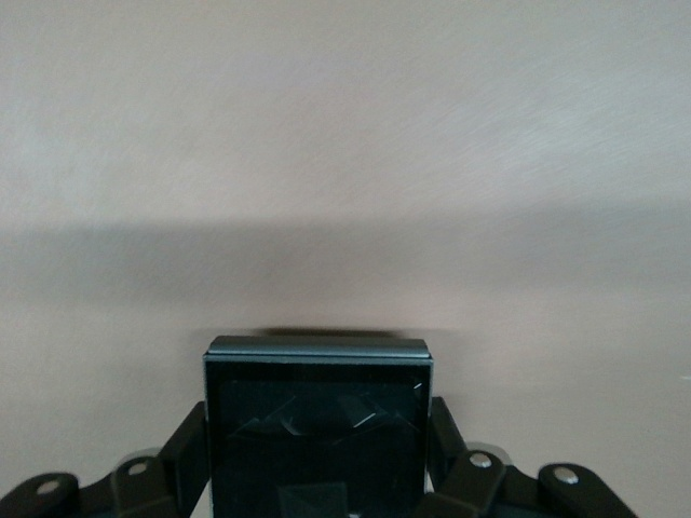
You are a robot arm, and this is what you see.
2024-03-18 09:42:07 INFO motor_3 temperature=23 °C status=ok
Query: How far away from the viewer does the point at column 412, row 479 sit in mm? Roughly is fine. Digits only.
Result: 135
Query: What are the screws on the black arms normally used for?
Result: Screws like these are normally used to hold parts together.
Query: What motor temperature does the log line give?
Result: 23 °C
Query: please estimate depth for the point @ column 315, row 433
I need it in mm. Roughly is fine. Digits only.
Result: 134
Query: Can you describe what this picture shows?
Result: A dark, glossy rectangular device sits between two black jointed arms with silver screws, in front of a plain pale surface with a soft shadow band across it.
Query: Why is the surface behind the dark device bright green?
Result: The surface isn't bright green; it is a pale greyish beige.
